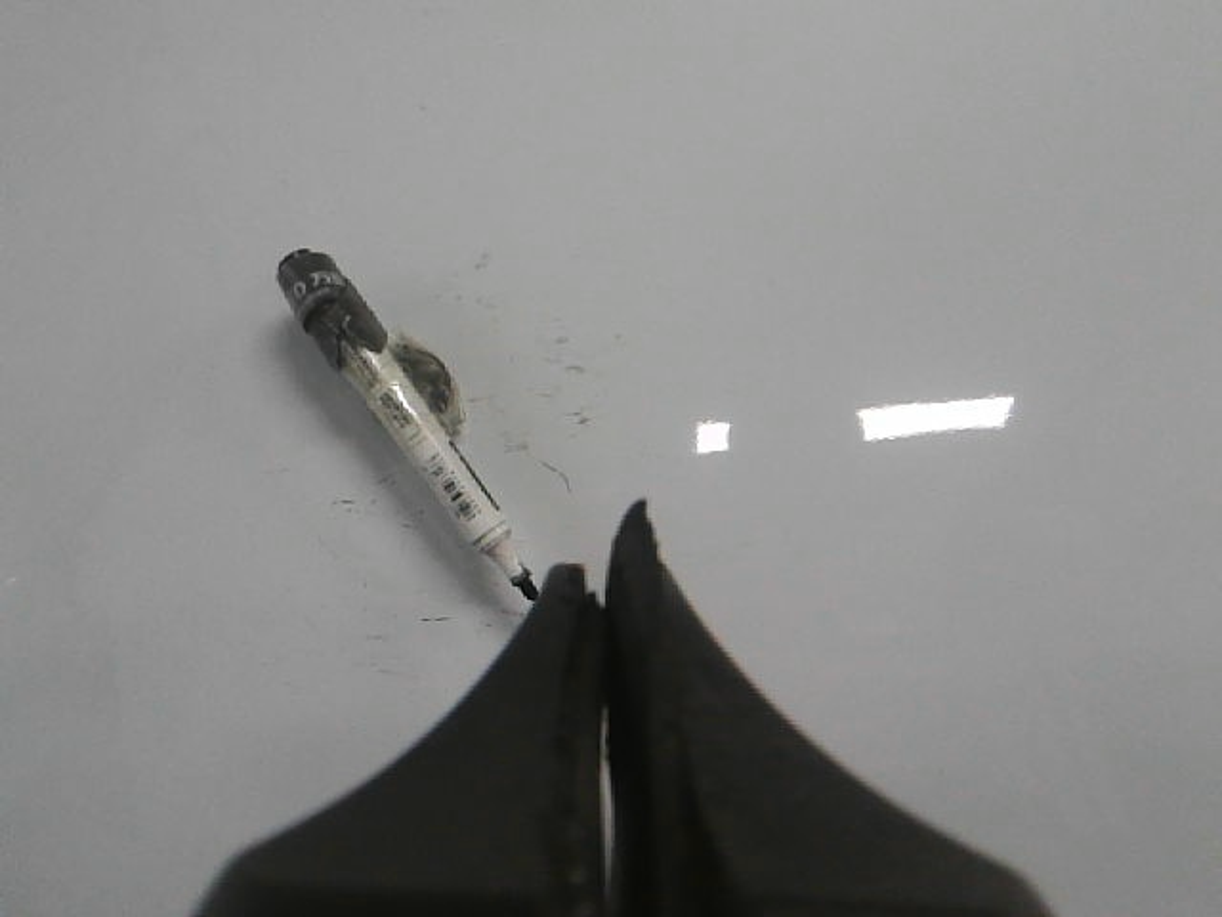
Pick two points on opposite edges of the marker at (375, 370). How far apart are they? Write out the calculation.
Real size ~ 13.1 cm
Opposite edges: (288, 254), (530, 576)
Size in the image = sqrt((530 - 288)**2 + (576 - 254)**2) = 403 px
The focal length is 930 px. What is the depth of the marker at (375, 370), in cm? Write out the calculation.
Distance from the camera = focal length * real size / size in the image = 930 * 13.1 / 403 = 30.2 cm
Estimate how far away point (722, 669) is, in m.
0.093
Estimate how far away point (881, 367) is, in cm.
32.8
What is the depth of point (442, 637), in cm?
32.0
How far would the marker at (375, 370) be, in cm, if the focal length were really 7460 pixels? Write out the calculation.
Distance from the camera = focal length * real size / size in the image = 7460 * 13.1 / 403 = 242.5 cm
